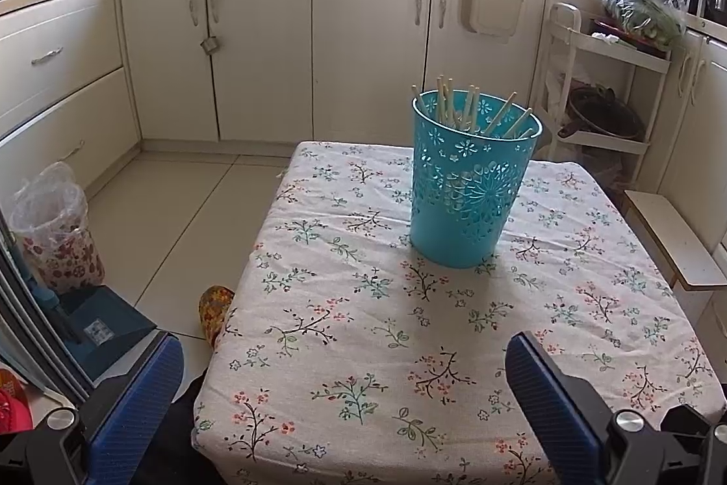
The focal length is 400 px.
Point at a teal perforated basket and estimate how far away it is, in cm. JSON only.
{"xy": [469, 191], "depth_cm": 35.2}
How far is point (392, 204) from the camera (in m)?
0.510
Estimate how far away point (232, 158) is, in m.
1.505
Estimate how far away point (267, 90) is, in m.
1.324
